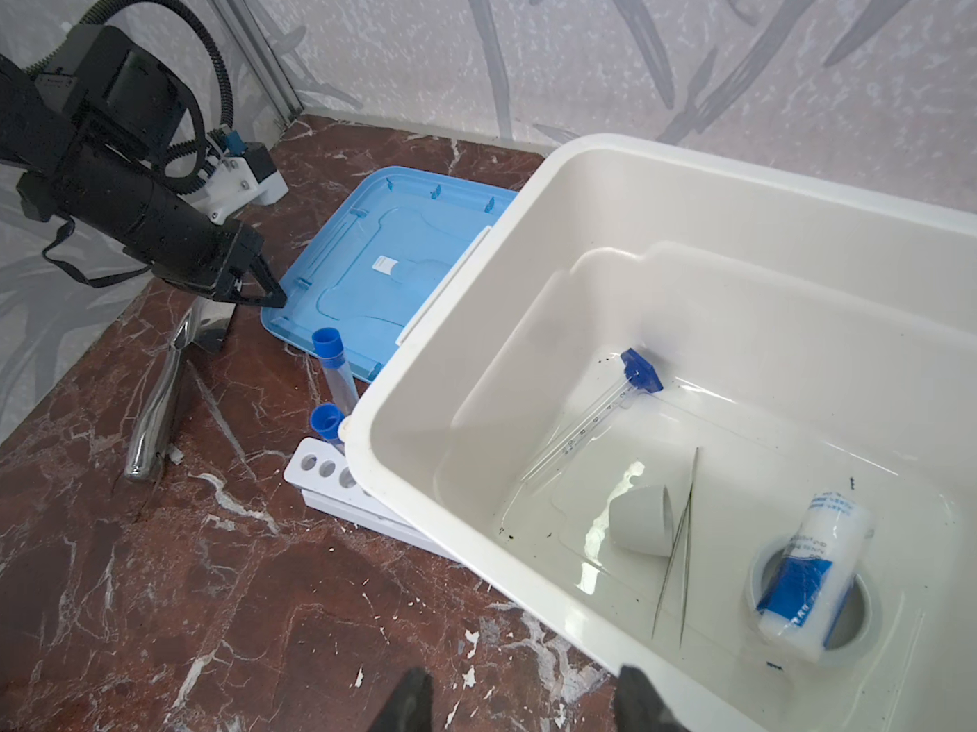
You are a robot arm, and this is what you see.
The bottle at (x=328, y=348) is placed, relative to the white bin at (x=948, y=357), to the left in this shot.
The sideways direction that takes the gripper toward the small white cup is right.
